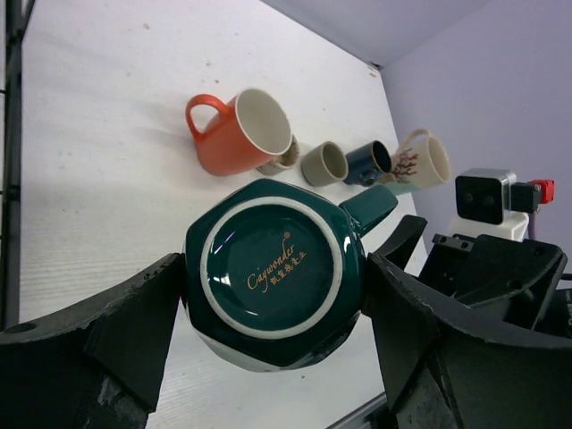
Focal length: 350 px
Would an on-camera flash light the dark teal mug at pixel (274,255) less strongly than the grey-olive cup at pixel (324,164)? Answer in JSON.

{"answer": "no"}

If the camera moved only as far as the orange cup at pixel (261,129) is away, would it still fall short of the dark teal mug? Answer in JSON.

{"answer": "no"}

